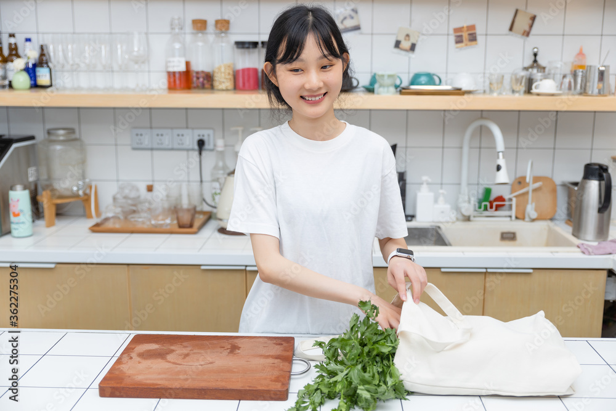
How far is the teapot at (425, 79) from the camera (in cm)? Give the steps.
Opposite edges: (410, 79), (441, 79)
Physical size ≈ 13.1 cm
Size in pixels = 441 - 410 = 31 px
Focal length ≈ 540 px
Depth = focal length × physical size / size in pixels = 540 × 13.1 / 31 = 228.2 cm
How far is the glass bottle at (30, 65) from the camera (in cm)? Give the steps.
Opposite edges: (31, 39), (31, 86)
Physical size ≈ 20.4 cm
Size in pixels = 86 - 39 = 47 px
Depth = focal length × physical size / size in pixels = 540 × 20.4 / 47 = 234.4 cm
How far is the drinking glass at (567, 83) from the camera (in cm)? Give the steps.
Opposite edges: (567, 73), (567, 94)
Physical size ≈ 8.7 cm
Size in pixels = 94 - 73 = 21 px
Depth = focal length × physical size / size in pixels = 540 × 8.7 / 21 = 223.7 cm
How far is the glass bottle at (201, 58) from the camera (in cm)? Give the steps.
Opposite edges: (198, 19), (200, 89)
Physical size ≈ 30.3 cm
Size in pixels = √((200 - 198)² + (89 - 19)²) = 70 px
Depth = focal length × physical size / size in pixels = 540 × 30.3 / 70 = 233.7 cm
